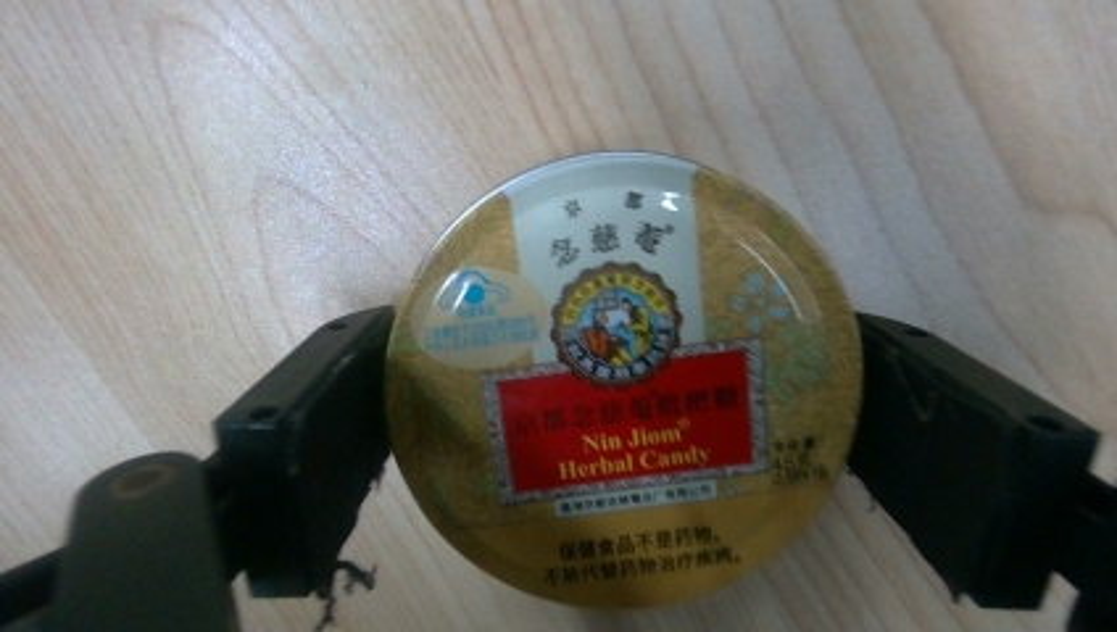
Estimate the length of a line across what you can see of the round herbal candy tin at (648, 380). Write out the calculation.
Physical size ≈ 6.2 cm
Opposite edges: (388, 380), (860, 380)
Size in pixels = 860 - 388 = 472 px
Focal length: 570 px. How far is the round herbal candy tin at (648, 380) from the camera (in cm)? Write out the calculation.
Distance from the camera = focal length × physical size / size in pixels = 570 × 6.2 / 472 = 7.5 cm
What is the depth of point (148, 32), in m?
0.094
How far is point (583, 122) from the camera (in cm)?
9.8
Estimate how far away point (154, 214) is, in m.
0.100
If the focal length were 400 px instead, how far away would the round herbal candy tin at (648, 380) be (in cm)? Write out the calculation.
Distance from the camera = focal length × physical size / size in pixels = 400 × 6.2 / 472 = 5.3 cm
